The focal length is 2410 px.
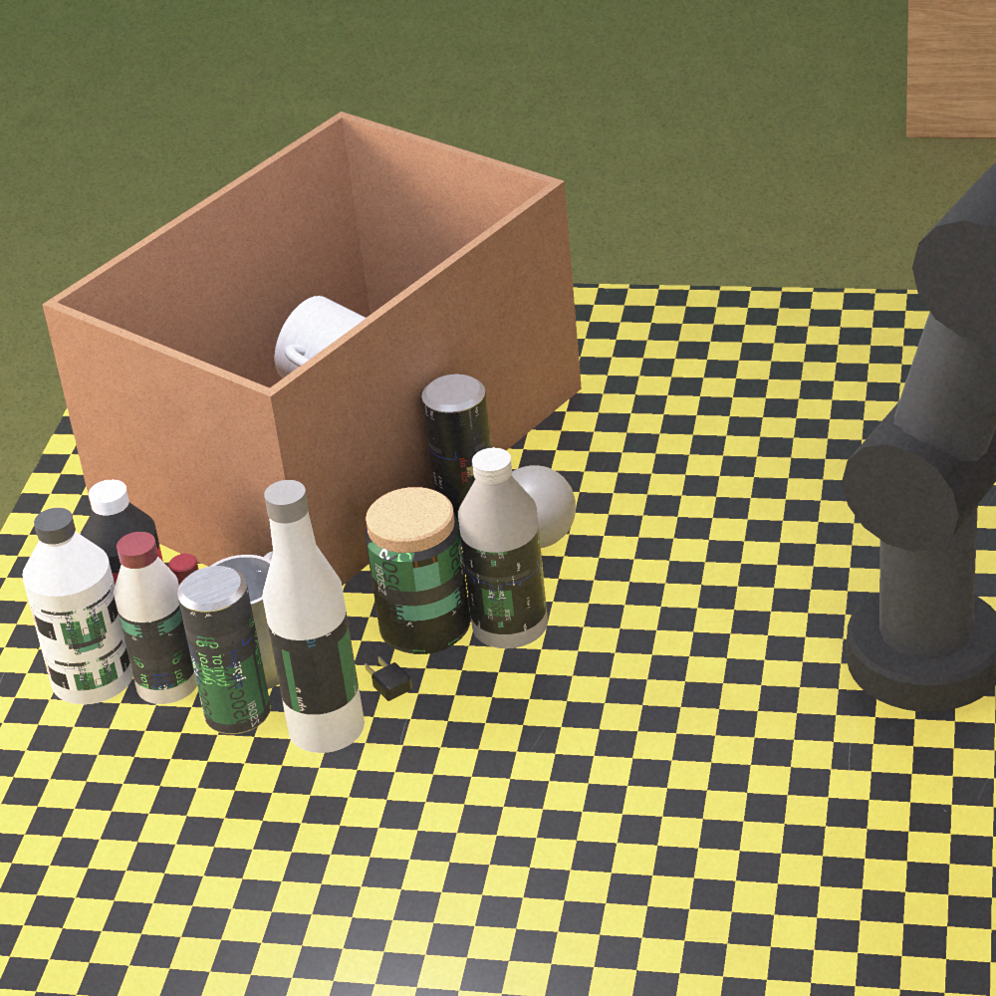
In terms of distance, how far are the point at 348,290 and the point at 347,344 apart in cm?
39.8

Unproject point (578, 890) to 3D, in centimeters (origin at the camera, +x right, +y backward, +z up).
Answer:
(5.7, -172.5, -28.2)

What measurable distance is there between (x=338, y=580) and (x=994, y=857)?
519mm

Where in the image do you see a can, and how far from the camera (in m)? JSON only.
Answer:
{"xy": [224, 649], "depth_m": 1.832}

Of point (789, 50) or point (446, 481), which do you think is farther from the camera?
point (789, 50)

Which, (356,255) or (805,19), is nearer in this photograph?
(356,255)

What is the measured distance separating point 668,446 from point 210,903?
63.4cm

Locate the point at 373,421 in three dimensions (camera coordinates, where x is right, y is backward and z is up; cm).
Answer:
(-10.3, -198.5, 6.3)

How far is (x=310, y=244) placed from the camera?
7.370ft

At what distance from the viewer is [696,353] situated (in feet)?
7.401

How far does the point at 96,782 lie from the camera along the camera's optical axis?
6.103 feet

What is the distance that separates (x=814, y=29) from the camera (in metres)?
4.148

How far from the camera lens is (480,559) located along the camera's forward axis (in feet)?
6.208

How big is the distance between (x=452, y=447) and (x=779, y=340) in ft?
1.334

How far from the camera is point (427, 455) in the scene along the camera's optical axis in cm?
206.4

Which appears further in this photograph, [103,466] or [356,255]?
[356,255]

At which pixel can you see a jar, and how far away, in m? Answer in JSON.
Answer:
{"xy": [417, 571], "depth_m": 1.887}

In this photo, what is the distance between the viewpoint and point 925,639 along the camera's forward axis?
1.825m

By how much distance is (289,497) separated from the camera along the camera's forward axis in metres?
1.743
